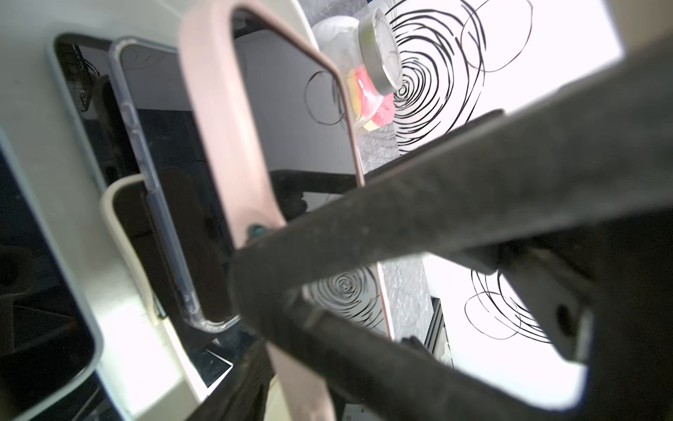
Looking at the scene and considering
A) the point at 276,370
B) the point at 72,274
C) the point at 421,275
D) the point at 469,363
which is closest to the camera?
the point at 276,370

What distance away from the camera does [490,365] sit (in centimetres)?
60.2

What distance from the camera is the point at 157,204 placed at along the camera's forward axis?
0.12 meters

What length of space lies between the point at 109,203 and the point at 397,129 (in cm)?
56.5

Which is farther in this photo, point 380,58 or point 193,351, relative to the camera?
point 380,58

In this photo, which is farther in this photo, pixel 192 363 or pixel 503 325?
pixel 503 325

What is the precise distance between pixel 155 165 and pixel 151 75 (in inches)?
1.69

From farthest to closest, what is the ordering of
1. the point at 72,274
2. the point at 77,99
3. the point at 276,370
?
the point at 77,99 → the point at 72,274 → the point at 276,370

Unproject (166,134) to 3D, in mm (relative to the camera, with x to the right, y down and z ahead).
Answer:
(-87, -38, 122)

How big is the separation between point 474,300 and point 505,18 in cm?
55.6

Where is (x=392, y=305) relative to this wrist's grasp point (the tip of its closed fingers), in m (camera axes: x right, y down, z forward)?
(0.099, 0.097, 0.306)

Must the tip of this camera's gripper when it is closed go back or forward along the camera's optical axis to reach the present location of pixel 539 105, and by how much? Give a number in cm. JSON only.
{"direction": "back", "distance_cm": 6.1}

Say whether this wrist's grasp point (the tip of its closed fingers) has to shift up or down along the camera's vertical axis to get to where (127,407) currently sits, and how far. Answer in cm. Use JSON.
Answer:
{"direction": "down", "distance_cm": 3.7}

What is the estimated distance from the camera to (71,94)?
0.11 meters

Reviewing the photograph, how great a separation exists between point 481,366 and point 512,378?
68mm

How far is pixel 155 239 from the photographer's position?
4.78 inches

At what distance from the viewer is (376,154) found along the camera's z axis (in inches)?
16.65

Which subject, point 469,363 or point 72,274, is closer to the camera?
point 72,274

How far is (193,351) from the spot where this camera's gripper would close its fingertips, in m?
0.09

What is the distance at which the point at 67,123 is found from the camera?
11.4 cm

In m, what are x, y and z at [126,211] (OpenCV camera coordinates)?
(-0.102, -0.001, 0.114)

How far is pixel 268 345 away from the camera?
63 millimetres

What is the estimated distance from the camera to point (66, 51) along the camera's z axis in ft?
0.36

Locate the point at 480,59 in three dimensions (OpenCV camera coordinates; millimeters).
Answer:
(287, -283, 461)

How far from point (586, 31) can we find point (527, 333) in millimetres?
561

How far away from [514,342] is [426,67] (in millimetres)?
630

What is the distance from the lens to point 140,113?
0.373 feet
